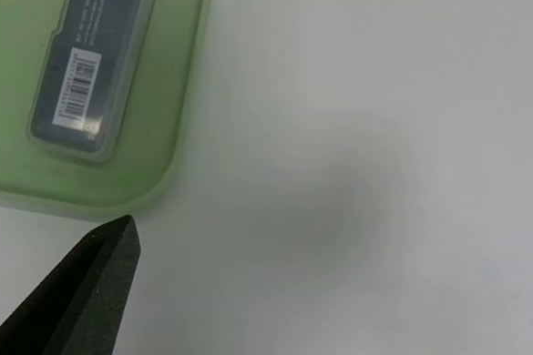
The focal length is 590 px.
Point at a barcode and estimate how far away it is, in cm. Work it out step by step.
Pixel: (74, 97)
Opposite edges: (68, 128), (86, 50)
Apparent size = √((86 - 68)² + (128 - 50)²) = 80 px
True size ≈ 3.5 cm
Depth = focal length · true size / apparent size = 590 · 3.5 / 80 = 25.8 cm
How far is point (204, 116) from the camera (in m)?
0.27
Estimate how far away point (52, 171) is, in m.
0.26
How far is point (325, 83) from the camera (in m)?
0.27
